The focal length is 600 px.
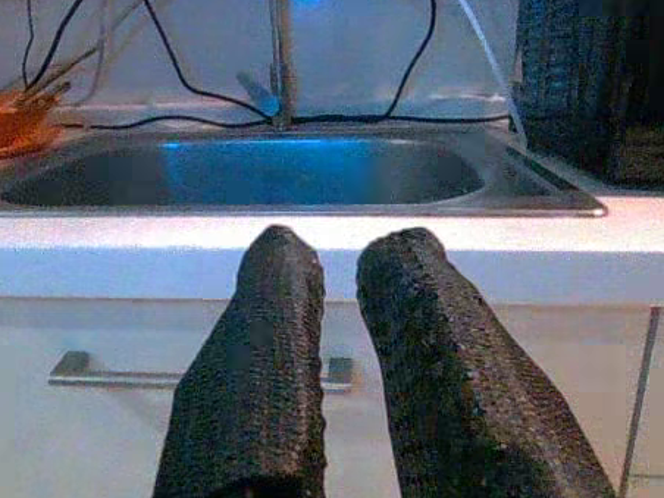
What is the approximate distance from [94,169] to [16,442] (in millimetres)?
359

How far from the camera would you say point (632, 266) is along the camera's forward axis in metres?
0.34

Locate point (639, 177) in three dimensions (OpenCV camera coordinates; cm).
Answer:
(22.8, -5.4, 45.2)

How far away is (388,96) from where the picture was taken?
0.82m

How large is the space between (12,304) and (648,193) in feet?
1.45

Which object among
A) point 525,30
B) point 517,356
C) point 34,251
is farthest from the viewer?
point 525,30

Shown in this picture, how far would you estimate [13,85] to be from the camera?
821 mm

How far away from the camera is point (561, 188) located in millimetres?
449

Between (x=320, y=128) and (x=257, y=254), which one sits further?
(x=320, y=128)

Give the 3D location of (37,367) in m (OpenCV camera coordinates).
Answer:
(-0.197, 0.079, 0.388)

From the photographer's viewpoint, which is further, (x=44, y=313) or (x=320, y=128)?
(x=320, y=128)

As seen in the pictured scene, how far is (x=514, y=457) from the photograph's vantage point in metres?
0.06

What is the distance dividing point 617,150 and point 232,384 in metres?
0.45

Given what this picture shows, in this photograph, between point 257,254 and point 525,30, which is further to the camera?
point 525,30

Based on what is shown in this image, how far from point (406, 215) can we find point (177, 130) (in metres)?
0.52

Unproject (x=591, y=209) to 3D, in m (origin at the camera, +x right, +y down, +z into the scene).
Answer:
(0.168, -0.027, 0.396)

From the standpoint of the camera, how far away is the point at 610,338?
1.189ft

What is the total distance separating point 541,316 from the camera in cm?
35.7

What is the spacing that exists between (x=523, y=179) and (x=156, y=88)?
0.56 metres

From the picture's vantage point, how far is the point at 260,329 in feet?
0.24

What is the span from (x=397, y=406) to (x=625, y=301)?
0.31m

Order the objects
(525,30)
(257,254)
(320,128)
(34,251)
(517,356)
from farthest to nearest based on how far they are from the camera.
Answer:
(320,128) > (525,30) > (34,251) > (257,254) > (517,356)

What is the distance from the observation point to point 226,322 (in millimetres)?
76
